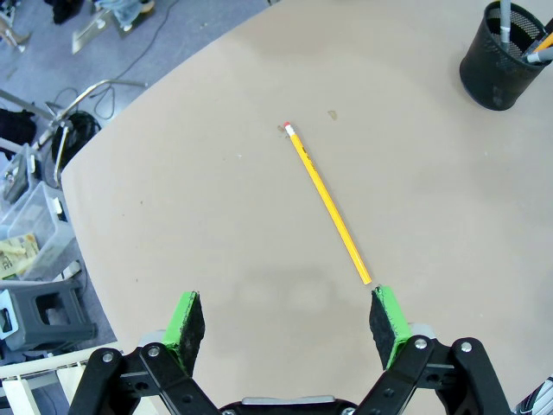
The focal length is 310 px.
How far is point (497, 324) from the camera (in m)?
0.25
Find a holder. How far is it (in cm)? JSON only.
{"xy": [505, 54], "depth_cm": 19.5}
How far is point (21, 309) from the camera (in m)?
1.00
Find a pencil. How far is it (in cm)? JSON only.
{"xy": [329, 201], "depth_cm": 30.6}
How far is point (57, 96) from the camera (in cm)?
168.4
